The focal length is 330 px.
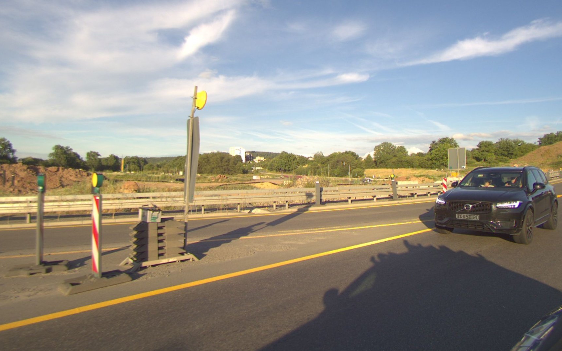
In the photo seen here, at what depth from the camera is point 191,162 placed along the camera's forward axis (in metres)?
5.88

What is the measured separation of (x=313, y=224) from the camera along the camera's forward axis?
33.6 feet

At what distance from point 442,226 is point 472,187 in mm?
1226

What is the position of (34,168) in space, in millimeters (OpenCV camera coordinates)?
(-46783, -1380, 60849)

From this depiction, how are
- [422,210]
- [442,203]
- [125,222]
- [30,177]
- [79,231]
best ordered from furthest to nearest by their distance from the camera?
[30,177] > [422,210] > [125,222] > [79,231] > [442,203]

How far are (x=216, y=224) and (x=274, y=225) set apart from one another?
1854mm

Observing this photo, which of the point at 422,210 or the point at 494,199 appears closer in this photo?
the point at 494,199

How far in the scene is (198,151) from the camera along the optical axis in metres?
5.86

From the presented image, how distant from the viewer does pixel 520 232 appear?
726 cm

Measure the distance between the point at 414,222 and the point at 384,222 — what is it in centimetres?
103

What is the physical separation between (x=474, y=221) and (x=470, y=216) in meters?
0.32

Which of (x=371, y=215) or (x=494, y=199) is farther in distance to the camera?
(x=371, y=215)

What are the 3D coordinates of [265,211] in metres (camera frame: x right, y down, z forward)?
(-0.70, 1.54, 14.44)

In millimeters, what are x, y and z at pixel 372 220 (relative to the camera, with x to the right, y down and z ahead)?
(3018, 1429, 10830)

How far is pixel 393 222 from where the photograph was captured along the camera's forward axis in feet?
34.2

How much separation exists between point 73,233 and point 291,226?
6.02 metres

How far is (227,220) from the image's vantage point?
11.1 meters

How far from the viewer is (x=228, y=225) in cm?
1003

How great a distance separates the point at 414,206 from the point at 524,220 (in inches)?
326

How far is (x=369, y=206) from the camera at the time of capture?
15900mm

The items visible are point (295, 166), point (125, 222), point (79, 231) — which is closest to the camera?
point (79, 231)

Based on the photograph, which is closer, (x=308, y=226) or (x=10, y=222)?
(x=308, y=226)

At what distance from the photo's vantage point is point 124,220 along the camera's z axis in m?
11.3
